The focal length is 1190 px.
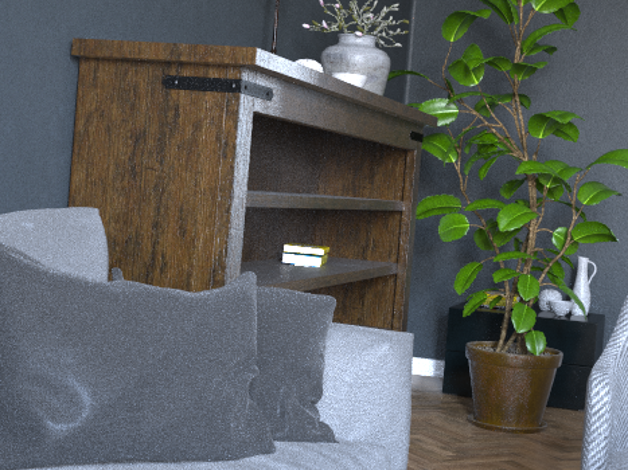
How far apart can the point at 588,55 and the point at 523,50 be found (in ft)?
3.65

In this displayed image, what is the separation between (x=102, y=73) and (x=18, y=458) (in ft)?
4.02

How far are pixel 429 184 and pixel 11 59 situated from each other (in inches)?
136

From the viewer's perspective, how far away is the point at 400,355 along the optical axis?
7.71 ft

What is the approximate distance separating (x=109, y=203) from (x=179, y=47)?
15.7 inches

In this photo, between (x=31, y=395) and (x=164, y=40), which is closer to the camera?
(x=31, y=395)

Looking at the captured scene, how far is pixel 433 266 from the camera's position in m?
5.81

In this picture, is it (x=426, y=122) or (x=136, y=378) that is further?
(x=426, y=122)

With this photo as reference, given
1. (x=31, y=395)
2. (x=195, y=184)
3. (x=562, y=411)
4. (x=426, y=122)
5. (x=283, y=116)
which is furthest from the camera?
(x=562, y=411)

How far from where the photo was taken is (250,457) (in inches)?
78.9

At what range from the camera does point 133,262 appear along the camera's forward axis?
2.76 m

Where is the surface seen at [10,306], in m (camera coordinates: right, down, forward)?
(-0.46, 0.11, 1.84)

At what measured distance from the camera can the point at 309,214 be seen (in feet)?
14.6

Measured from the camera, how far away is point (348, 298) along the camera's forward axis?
177 inches

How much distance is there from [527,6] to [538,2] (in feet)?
3.85

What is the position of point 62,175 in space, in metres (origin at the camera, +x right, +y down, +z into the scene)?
(-0.58, -0.14, 2.81)

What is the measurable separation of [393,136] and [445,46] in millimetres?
1903

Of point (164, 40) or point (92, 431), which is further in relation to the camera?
point (164, 40)

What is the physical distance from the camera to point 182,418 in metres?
1.87

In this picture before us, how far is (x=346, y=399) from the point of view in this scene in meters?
2.29

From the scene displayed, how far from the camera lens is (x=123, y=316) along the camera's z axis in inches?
74.4

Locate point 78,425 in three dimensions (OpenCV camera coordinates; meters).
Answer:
(-0.35, 0.28, 1.79)

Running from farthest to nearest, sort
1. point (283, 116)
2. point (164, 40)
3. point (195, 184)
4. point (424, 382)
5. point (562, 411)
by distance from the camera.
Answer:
point (424, 382) → point (562, 411) → point (164, 40) → point (283, 116) → point (195, 184)
